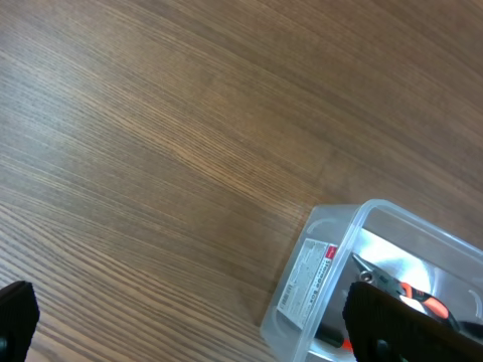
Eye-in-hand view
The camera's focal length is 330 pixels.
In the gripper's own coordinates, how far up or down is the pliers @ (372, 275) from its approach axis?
Down 7.7 inches.

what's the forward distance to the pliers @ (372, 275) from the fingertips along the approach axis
8.9 inches.

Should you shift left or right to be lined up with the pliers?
Right.

